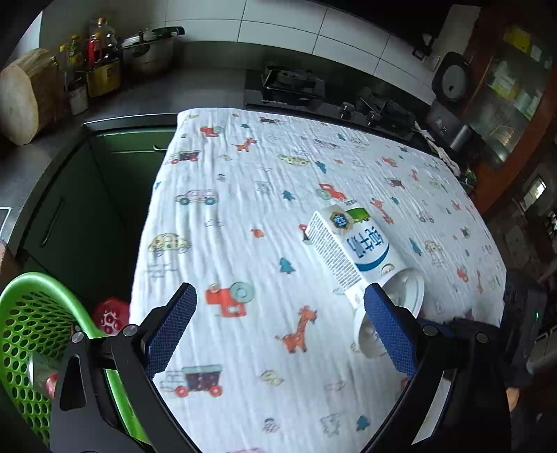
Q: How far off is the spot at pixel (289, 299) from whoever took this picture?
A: Looking through the camera, the spot at pixel (289, 299) is about 200 millimeters away.
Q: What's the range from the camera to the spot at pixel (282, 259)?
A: The spot at pixel (282, 259) sits 225 millimeters from the camera.
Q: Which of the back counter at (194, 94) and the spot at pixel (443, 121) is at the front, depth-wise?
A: In this photo, of the back counter at (194, 94) and the spot at pixel (443, 121), the one closer to the camera is the back counter at (194, 94).
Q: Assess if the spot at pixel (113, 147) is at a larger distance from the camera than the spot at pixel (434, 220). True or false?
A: True
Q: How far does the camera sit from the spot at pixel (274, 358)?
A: Relative to the camera, the spot at pixel (274, 358) sits at a depth of 162 millimeters.
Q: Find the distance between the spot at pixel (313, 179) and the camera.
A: In camera coordinates, the spot at pixel (313, 179) has a depth of 316 millimeters.
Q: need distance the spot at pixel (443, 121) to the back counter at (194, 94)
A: Between the spot at pixel (443, 121) and the back counter at (194, 94), the distance is 965 millimeters.
